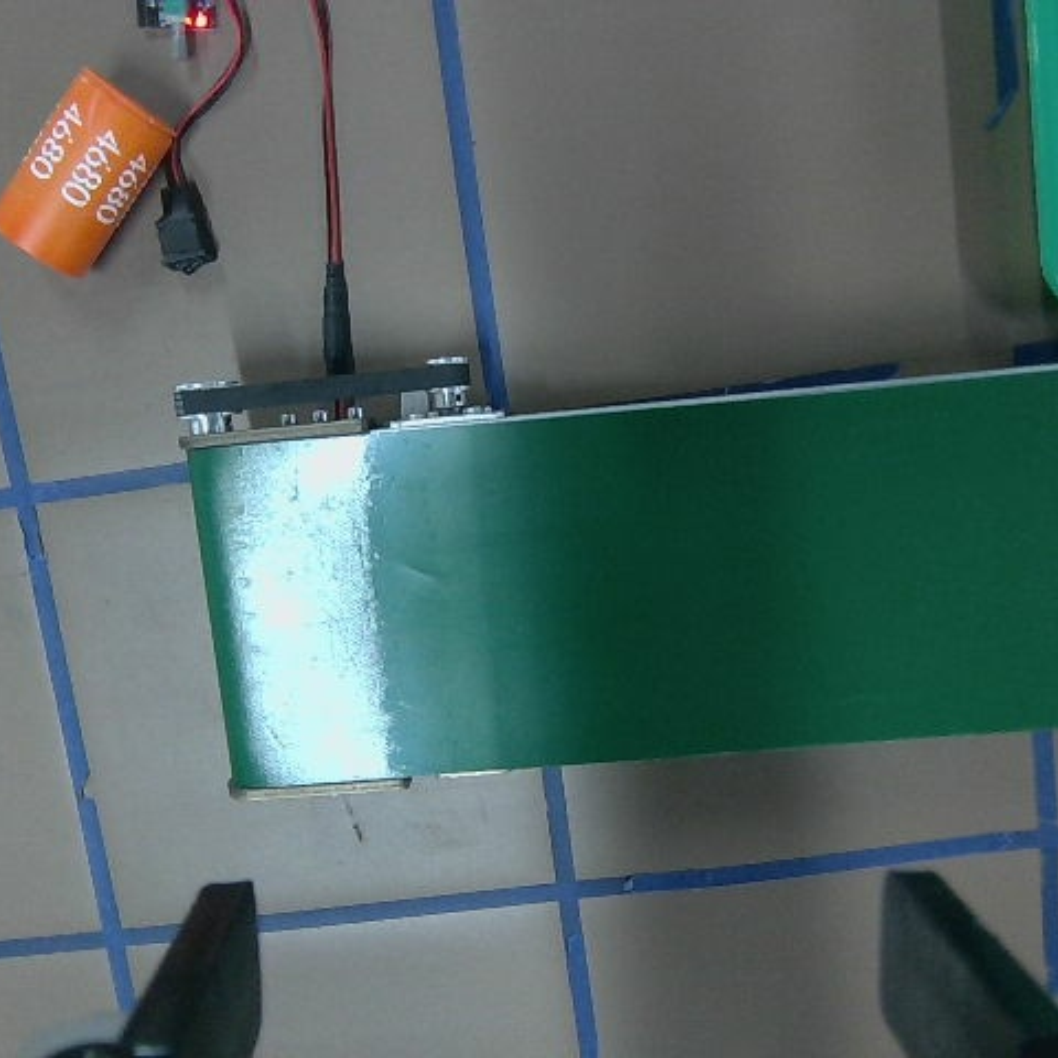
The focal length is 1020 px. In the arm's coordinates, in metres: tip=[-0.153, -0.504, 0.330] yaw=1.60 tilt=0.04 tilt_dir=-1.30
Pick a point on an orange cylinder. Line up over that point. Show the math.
Orange cylinder: at (95, 153)
Going straight down, the gripper lands at: (544, 591)
Error right in the picture ~ -0.188 m
Error up in the picture ~ 0.189 m
Picture right, in the arm's axes = (cos(yaw), sin(yaw)) = (cos(1.60), sin(1.60)) = (-0.029, 1.000)
Picture up, in the arm's axes = (-sin(yaw), cos(yaw)) = (-1.000, -0.029)
Move = error right * picture right + error up * picture up = -0.188 * (-0.029, 1.000) + 0.189 * (-1.000, -0.029) = (-0.184, -0.193) m
Goal = tip + move = (-0.153, -0.504) + (-0.184, -0.193) = (-0.337, -0.697) m
Distance to move = sqrt((-0.184)**2 + (-0.193)**2) = 0.267 m
Lined up before moving (within 0.02 m)? 0.267 >= 0.02, so no
